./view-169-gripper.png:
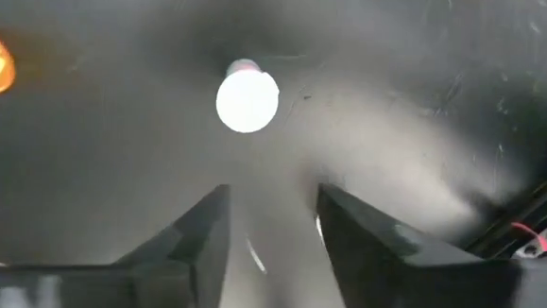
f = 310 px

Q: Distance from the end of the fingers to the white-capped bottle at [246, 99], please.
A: Distance is 44 mm.
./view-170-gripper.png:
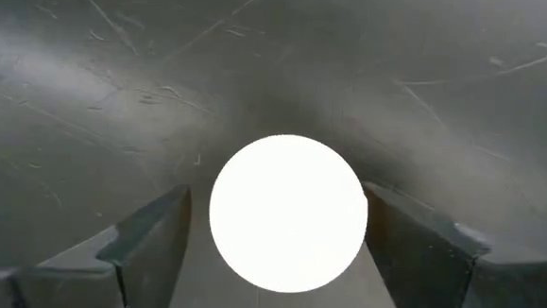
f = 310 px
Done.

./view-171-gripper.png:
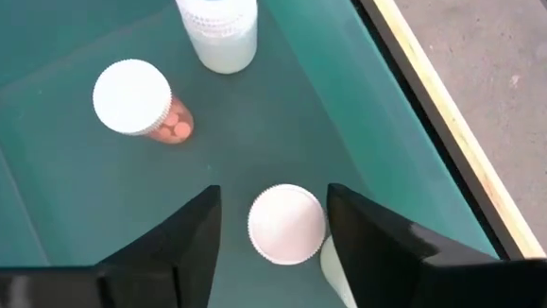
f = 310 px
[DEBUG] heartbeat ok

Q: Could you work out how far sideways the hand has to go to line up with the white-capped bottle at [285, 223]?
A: Maybe 1 mm right.
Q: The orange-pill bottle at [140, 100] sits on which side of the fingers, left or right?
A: That's left.
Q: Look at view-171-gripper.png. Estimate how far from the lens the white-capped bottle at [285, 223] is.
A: It's 101 mm away.
